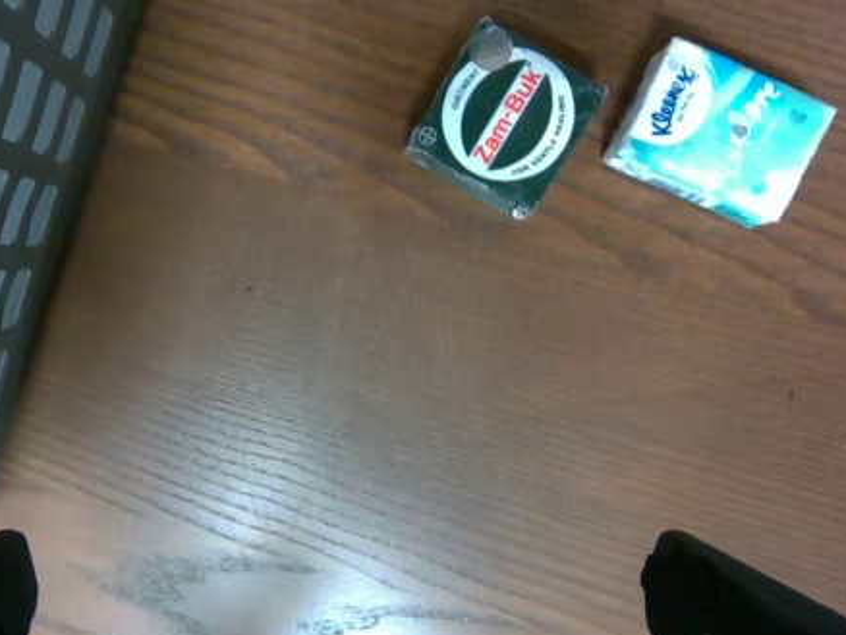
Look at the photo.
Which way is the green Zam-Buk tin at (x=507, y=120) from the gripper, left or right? right
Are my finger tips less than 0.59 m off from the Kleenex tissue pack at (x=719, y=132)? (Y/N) Y
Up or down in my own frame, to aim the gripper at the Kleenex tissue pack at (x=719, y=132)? up
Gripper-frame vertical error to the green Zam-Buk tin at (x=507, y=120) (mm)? 43 up
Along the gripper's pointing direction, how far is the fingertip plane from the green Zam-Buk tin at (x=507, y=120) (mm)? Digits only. 209
